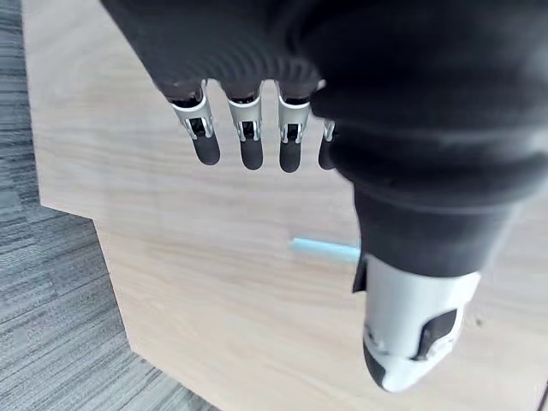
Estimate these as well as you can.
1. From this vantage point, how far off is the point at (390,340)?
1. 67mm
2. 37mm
1
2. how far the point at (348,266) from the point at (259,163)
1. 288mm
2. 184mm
2
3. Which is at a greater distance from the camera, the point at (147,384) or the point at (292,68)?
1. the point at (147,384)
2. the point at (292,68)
1
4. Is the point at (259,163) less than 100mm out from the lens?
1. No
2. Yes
1
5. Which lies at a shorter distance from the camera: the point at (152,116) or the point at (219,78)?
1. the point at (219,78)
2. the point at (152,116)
1
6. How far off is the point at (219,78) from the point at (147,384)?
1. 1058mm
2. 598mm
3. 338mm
1
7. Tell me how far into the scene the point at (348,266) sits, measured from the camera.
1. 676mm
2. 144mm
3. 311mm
3
